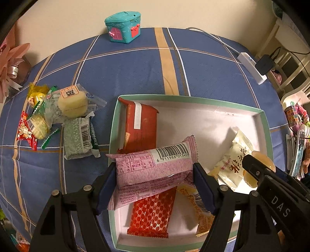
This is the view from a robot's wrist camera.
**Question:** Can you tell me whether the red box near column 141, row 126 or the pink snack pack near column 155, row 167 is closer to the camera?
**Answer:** The pink snack pack, by the look of it.

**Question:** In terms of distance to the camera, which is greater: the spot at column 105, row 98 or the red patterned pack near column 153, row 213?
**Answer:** The spot at column 105, row 98.

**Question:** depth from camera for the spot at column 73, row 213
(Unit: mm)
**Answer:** I'd estimate 134 mm.

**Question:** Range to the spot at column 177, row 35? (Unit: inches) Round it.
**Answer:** Its depth is about 11 in.

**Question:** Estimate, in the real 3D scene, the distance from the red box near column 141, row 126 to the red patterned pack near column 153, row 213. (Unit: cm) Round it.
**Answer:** Approximately 12 cm.

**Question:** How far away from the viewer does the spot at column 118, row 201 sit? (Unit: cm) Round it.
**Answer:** About 9 cm.

